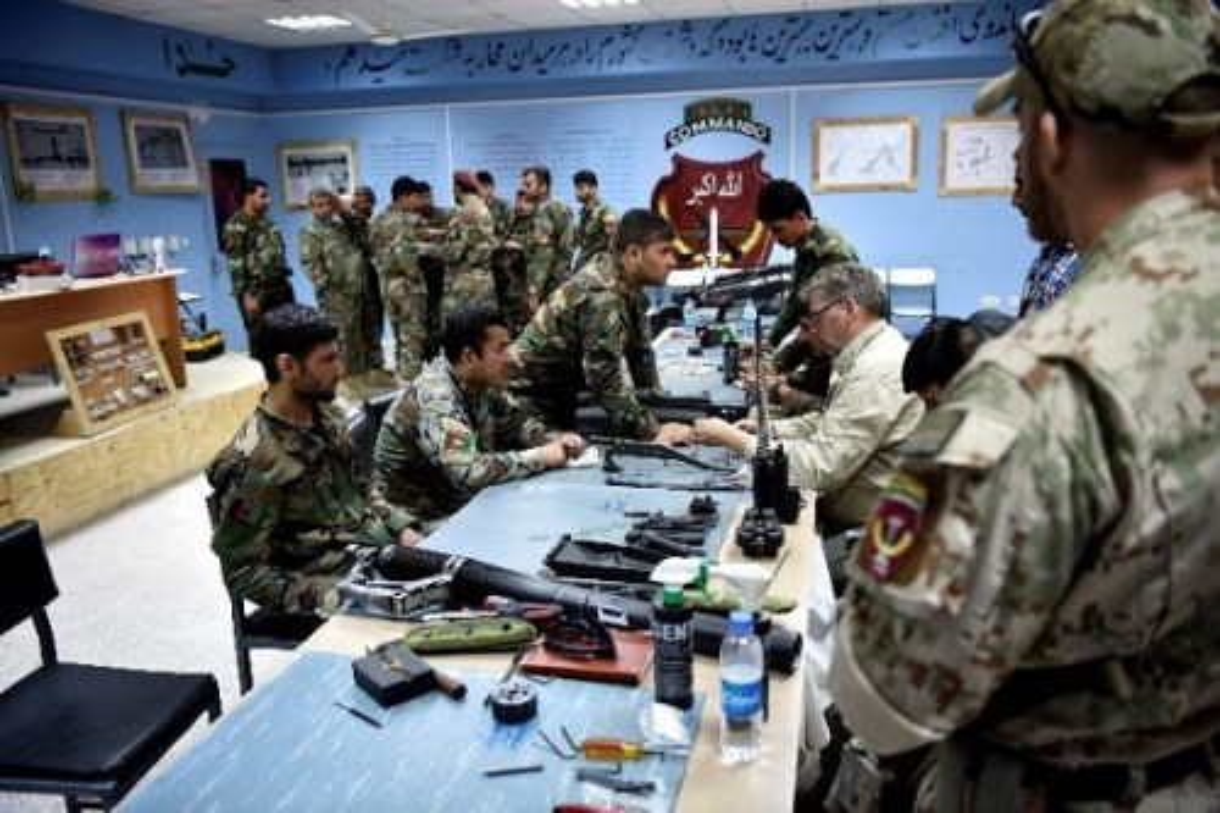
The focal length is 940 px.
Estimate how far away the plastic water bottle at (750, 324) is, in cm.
490.0
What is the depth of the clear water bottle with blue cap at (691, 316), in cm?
581.1
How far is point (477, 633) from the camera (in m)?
1.678
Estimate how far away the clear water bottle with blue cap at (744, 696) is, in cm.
136.1
